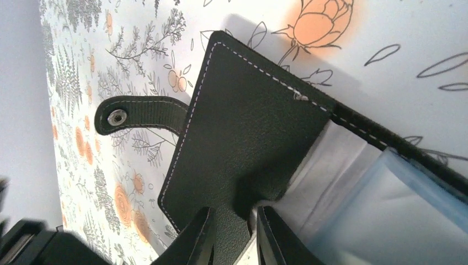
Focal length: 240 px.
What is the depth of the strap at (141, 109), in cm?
13.6
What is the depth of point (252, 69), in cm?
8.6
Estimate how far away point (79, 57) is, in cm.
26.6
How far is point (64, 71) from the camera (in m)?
0.32
